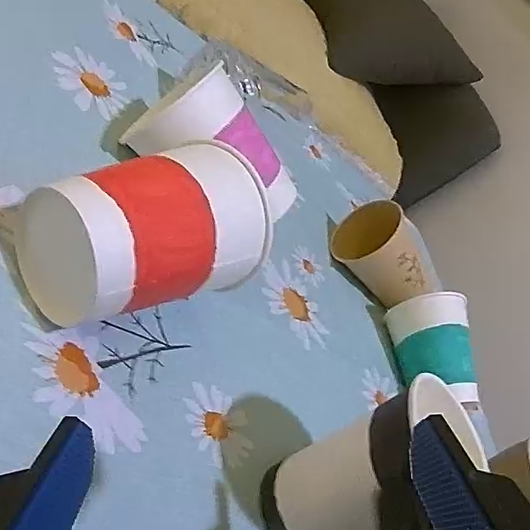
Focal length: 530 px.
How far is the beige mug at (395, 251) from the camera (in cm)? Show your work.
True span ≈ 6.6 cm
Edge pixels: (358, 279), (420, 233)
Apparent span = √((420 - 358)² + (279 - 233)²) = 77 px
Distance = focal length · true span / apparent span = 530 · 6.6 / 77 = 45.4 cm
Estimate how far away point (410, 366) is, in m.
0.411
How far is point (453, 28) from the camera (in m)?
1.246
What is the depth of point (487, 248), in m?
0.966
